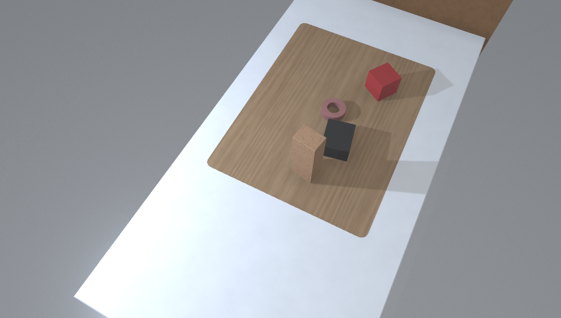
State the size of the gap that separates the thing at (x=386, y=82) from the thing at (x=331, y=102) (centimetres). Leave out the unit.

8.6

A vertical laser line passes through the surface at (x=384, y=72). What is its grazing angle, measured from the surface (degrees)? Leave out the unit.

90

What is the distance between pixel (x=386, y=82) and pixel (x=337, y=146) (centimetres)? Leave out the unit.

21.3

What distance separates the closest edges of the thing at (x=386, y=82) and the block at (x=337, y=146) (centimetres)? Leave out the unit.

12.0

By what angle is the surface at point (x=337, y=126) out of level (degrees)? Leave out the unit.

0

